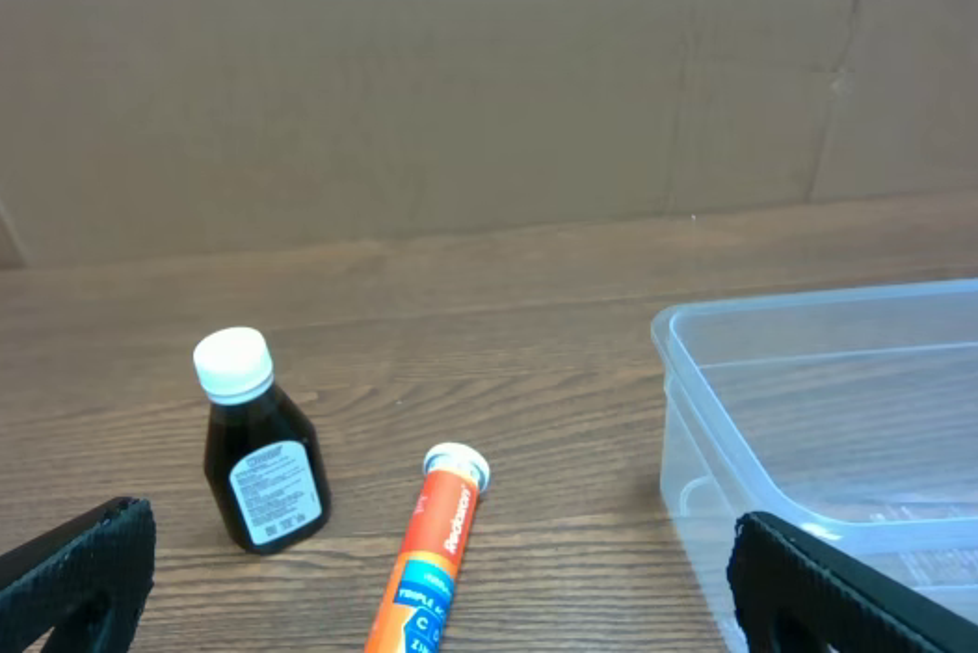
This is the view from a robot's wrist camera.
After a quarter turn counterclockwise, is the white cap at <235, 365> below or above the orange tube? Answer: Below.
If this photo were printed on thin paper and viewed through the back against a light, would the orange tube appear to the left or right of the white cap at <235, 365>? Answer: Left.
Suppose the arm on whichever side of the frame is closer handles the dark bottle at <263, 460>. Is that the left-side arm? Answer: Yes.
If the picture loses rows of pixels from its bottom, does the orange tube outlast the white cap at <235, 365>? Answer: No.
